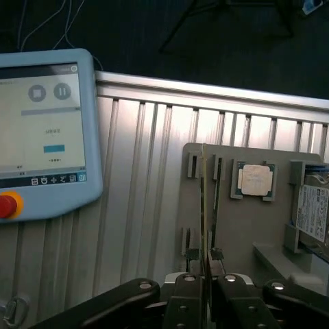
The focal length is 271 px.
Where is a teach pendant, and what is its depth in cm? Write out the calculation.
Location: (27, 136)
Opposite edges: (25, 52), (35, 220)
Apparent span = sqrt((35 - 25)^2 + (220 - 52)^2) = 168 px
True span ≈ 22.7 cm
Depth = focal length * true span / apparent span = 271 * 22.7 / 168 = 36.6 cm
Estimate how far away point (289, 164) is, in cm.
39.7
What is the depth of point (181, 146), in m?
0.400
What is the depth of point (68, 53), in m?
0.364
